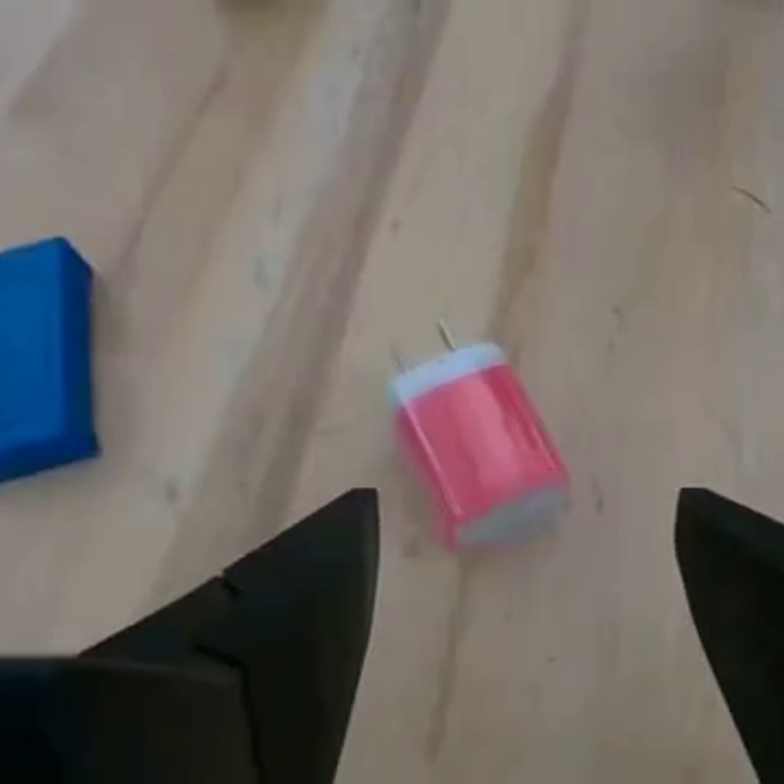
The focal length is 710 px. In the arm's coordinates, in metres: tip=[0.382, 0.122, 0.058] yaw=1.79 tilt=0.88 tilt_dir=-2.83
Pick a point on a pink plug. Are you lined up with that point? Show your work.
Pink plug: at (480, 445)
Spot straight below the gripper: (533, 599)
Gap right in the picture ~ -0.009 m
Gap up in the picture ~ 0.023 m
Picture right, in the arm's axes = (cos(yaw), sin(yaw)) = (cos(1.79), sin(1.79)) = (-0.217, 0.976)
Picture up, in the arm's axes = (-sin(yaw), cos(yaw)) = (-0.976, -0.217)
Move = gap right * picture right + gap up * picture up = -0.009 * (-0.217, 0.976) + 0.023 * (-0.976, -0.217) = (-0.020, -0.014) m
Target = tip + move = (0.382, 0.122) + (-0.020, -0.014) = (0.362, 0.108) m
Length of the move = sqrt((-0.020)**2 + (-0.014)**2) = 0.024 m
Lined up (within 0.02 m)? 0.024 >= 0.02, so no
